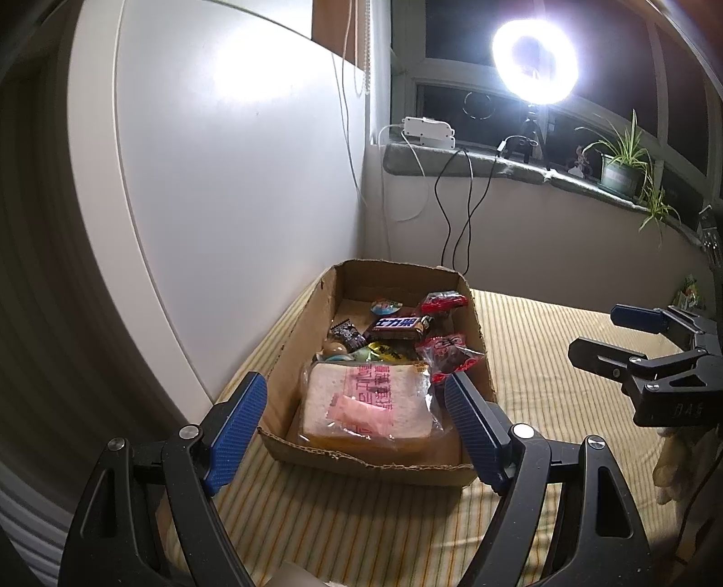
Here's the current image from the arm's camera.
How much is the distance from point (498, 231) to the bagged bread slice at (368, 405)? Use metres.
~0.634m
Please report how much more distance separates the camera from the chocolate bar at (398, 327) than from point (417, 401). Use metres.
~0.081m
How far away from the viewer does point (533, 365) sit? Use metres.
~0.288m
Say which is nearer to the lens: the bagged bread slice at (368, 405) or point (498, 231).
the bagged bread slice at (368, 405)
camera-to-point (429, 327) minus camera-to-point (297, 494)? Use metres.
~0.125m
